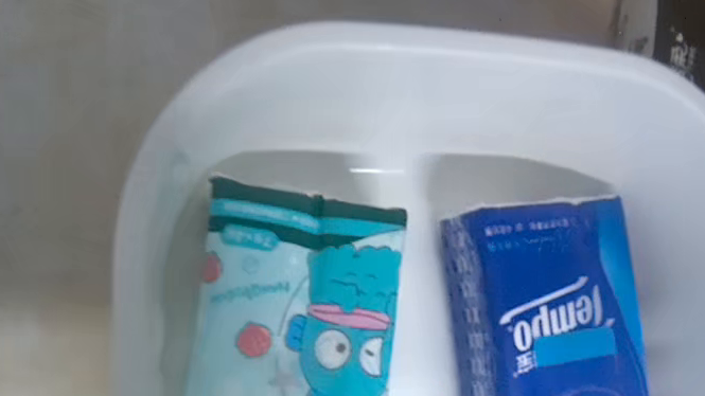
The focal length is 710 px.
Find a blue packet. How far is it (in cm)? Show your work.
Location: (542, 287)
Edge pixels: (456, 348), (640, 327)
Span in the image = √((640 - 456)² + (348 - 327)²) = 185 px
Real span ≈ 5.1 cm
Distance from the camera = focal length · real span / span in the image = 710 · 5.1 / 185 = 19.6 cm
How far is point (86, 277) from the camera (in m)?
0.195
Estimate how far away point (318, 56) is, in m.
0.151
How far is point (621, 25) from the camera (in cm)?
24.5
